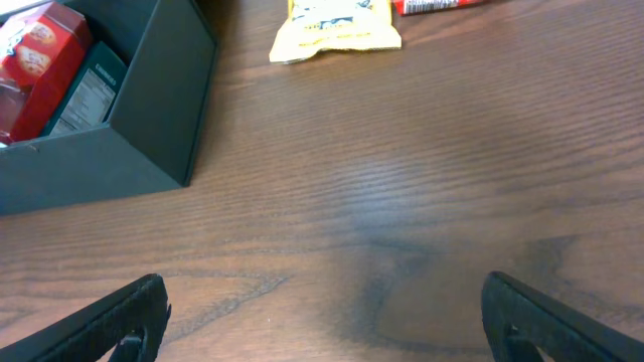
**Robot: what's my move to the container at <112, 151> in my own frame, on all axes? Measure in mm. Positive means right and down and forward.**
[-134, -1, +124]

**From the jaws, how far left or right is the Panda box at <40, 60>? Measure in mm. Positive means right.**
-238

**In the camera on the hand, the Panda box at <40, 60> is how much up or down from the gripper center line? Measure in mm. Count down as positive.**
-49

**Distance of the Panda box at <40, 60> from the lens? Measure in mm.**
274

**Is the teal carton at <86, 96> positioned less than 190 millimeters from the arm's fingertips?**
No

